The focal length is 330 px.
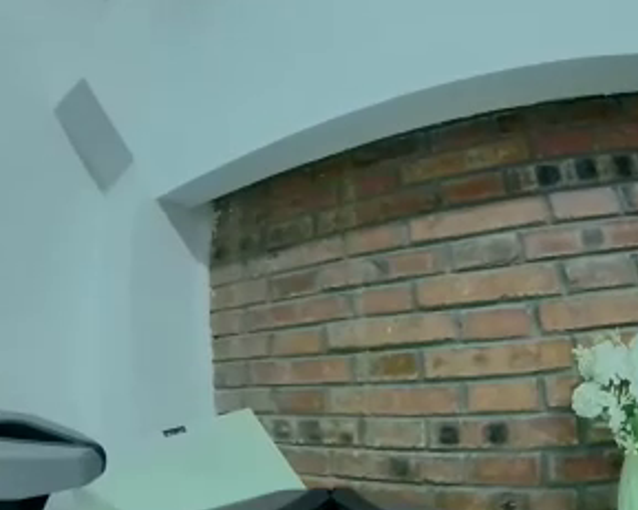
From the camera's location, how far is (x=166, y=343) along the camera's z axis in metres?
0.648

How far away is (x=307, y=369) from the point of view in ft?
1.971

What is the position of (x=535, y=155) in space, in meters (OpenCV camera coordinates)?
(0.361, -0.182, 0.511)

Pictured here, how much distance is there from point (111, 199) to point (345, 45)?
0.589 meters

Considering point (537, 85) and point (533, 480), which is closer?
point (533, 480)

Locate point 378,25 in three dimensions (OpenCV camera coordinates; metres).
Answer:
(0.098, -0.403, 0.542)

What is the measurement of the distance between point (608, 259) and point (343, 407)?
505mm

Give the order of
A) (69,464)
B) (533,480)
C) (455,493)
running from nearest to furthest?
(69,464) → (533,480) → (455,493)

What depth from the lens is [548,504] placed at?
0.348 metres

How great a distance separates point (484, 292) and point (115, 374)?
675 millimetres

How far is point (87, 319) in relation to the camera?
2.013 feet

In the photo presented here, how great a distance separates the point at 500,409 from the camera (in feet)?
1.413

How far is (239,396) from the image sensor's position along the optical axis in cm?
65.8

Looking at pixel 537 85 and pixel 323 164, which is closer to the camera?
pixel 537 85

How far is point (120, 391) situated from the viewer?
53.7cm

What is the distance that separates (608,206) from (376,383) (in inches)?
19.08

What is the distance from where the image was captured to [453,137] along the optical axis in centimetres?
58.8

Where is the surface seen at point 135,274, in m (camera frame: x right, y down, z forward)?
(-0.372, 0.030, 0.635)

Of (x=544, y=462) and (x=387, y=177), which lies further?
(x=387, y=177)

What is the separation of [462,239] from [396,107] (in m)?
0.238

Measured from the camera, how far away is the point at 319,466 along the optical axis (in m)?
0.536

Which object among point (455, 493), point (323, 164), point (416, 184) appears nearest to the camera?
point (455, 493)

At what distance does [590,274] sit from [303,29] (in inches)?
26.27
